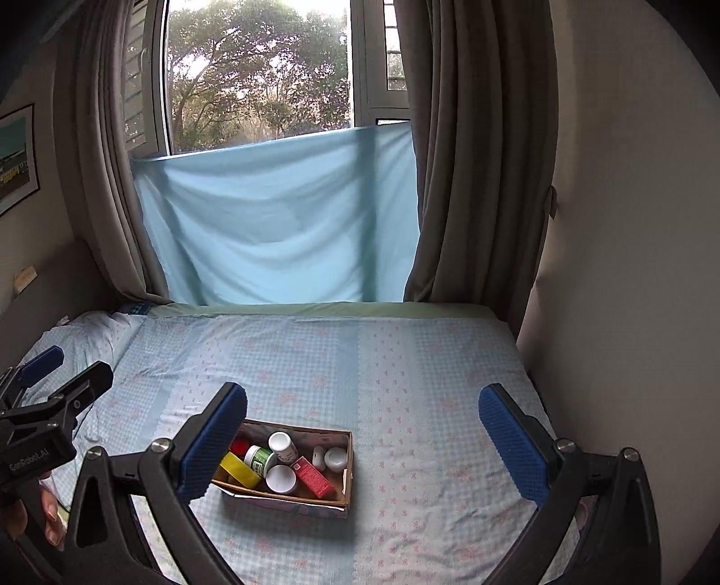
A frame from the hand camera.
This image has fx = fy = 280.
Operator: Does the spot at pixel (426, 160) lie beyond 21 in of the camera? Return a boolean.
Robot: True
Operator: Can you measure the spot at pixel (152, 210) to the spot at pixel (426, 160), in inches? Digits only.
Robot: 48.8
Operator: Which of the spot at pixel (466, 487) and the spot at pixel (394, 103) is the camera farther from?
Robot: spot at pixel (394, 103)
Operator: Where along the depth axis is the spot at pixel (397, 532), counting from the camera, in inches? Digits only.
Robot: 16.8
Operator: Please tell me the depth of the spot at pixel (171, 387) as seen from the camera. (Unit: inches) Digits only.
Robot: 28.4
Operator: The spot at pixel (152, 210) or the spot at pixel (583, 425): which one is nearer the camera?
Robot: spot at pixel (583, 425)
